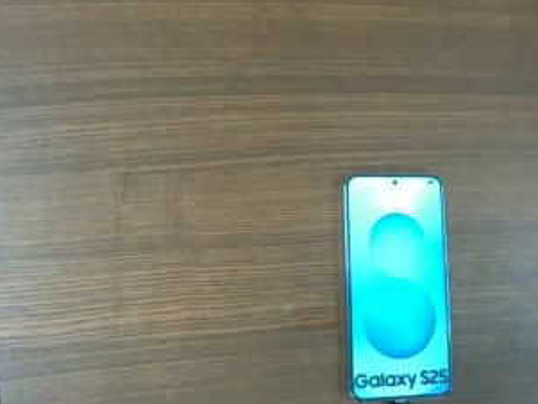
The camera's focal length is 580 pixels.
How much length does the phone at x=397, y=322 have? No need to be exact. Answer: 14 centimetres
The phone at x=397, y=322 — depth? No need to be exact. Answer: 38 centimetres
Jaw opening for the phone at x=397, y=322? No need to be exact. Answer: 7 centimetres
